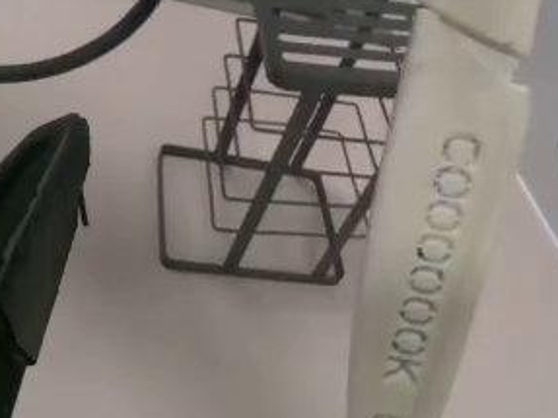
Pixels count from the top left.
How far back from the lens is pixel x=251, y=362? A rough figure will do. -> 48 centimetres.
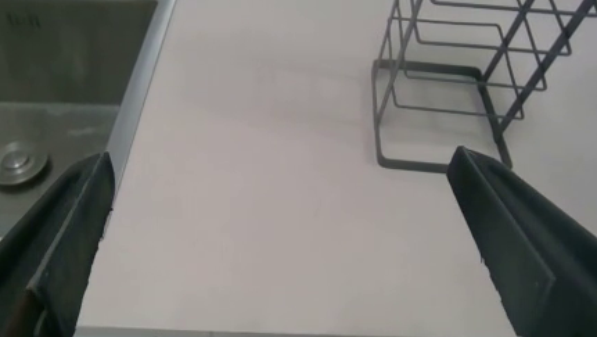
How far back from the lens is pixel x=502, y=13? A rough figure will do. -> 65 centimetres.
